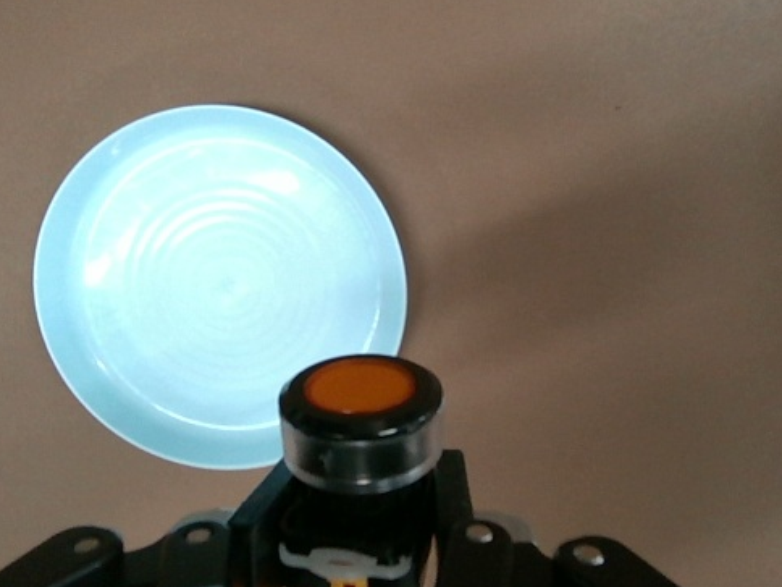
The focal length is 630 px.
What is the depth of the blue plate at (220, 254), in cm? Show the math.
Physical size ~ 18.5 cm
Edge pixels: (79, 400), (345, 159)
Size in the image = sqrt((345 - 79)**2 + (400 - 159)**2) = 359 px
Depth = focal length * physical size / size in the image = 630 * 18.5 / 359 = 32.5 cm
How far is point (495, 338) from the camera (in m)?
0.341
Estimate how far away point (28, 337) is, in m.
0.333
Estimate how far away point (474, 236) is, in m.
0.331
